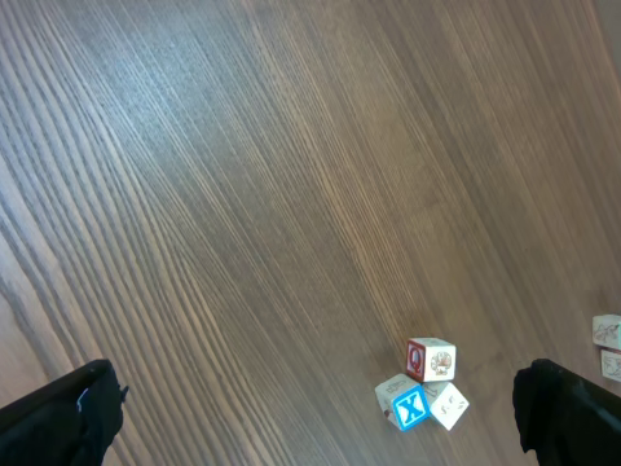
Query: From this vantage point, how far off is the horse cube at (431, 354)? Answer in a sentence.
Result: It's 350 mm away.
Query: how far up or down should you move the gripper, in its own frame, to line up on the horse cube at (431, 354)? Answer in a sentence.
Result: The up/down offset of the horse cube at (431, 354) from the tool axis, in the end effector's frame, is 172 mm down.
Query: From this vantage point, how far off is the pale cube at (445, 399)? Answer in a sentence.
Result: It's 355 mm away.
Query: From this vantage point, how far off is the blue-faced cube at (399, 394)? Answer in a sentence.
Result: It's 341 mm away.
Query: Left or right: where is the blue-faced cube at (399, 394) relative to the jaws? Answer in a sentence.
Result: I'd say right.
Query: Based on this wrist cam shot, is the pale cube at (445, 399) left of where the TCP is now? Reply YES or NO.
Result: NO
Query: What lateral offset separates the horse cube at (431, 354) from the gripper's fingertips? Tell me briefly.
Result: 90 mm right, approximately.
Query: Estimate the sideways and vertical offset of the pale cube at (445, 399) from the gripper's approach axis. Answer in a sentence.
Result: The sideways and vertical offset from the gripper's axis to the pale cube at (445, 399) is 104 mm right and 210 mm down.
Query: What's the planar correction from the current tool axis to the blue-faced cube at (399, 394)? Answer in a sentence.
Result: It's 62 mm right and 195 mm down in the gripper's frame.
